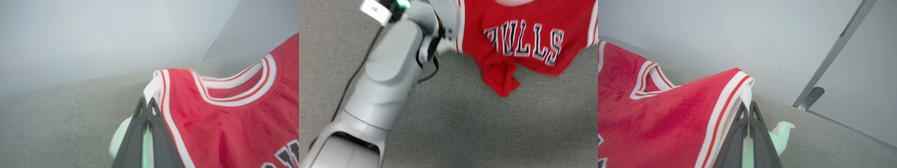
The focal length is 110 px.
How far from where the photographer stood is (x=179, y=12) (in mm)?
297

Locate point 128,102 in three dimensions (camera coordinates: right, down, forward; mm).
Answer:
(-38, 40, 211)

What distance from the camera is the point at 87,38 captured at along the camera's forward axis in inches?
11.46

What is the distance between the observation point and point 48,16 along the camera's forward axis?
0.23 m

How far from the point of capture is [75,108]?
19.4cm

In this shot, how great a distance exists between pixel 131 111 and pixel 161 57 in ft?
0.87

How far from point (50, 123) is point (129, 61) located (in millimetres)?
270

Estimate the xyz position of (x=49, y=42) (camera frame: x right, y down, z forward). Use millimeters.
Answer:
(-239, -91, 271)

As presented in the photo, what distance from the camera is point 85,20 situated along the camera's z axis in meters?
0.26

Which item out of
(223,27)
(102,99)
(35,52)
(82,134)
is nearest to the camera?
(82,134)

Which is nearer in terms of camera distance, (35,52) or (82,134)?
(82,134)

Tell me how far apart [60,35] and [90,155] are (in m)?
0.27

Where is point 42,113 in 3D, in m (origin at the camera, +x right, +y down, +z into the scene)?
(-0.173, 0.055, 0.182)

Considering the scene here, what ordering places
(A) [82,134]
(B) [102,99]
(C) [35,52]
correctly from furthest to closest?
(C) [35,52] → (B) [102,99] → (A) [82,134]

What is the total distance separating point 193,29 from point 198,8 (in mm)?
61

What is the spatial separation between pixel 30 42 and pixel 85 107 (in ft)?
0.72

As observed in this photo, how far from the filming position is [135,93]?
8.82 inches

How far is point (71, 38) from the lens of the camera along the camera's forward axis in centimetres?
28.0

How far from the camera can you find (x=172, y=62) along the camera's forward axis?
0.45m

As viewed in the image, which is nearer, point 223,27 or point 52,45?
point 52,45

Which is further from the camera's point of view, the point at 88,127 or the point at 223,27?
the point at 223,27

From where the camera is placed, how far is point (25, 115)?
0.583 ft

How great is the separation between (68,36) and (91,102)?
18.6 cm
